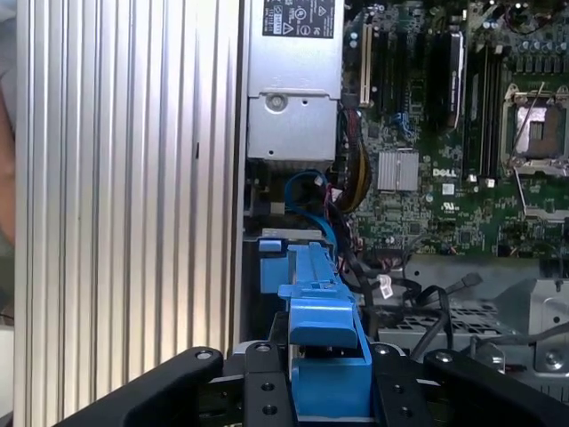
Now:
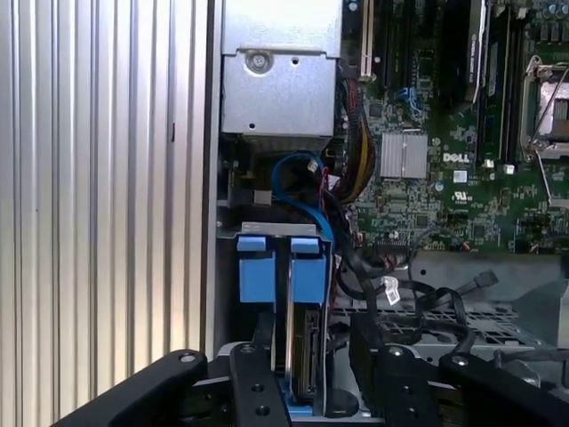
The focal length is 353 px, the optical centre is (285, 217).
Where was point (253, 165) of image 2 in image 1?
[270, 181]
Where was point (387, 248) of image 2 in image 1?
[384, 252]
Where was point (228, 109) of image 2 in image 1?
[253, 140]
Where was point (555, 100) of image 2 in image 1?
[530, 123]
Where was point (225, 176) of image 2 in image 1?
[248, 191]
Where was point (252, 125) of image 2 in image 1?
[271, 152]
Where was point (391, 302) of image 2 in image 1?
[385, 297]
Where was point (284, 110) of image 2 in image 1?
[296, 140]
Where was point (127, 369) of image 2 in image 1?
[155, 358]
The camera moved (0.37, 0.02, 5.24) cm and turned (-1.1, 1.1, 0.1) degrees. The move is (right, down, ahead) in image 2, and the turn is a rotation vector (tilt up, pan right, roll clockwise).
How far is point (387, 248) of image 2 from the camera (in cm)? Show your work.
In image 1: (384, 252)
Lens distortion: small
Without the rotation = (384, 252) rotated by (1.1, -1.1, -0.1) degrees = (377, 245)
Disparity in x = 377 - 387 = -10 px
Pixels from centre = 377 - 285 = 92 px
Depth = (focal length * move right - pixels from centre * move ahead) / disparity = (353 * 0.37 - 92 * 5.24) / (-10) = (130.61 - 482.08) / (-10) = -351.47 / (-10) = 35.1 cm
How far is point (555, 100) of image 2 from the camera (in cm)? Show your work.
In image 1: (530, 123)
Lens distortion: small
Without the rotation = (530, 123) rotated by (1.1, -1.1, -0.1) degrees = (521, 117)
Disparity in x = 521 - 555 = -34 px
Pixels from centre = 521 - 285 = 236 px
Depth = (focal length * move right - pixels from centre * move ahead) / disparity = (353 * 0.37 - 236 * 5.24) / (-34) = (130.61 - 1236.64) / (-34) = -1106.03 / (-34) = 32.5 cm
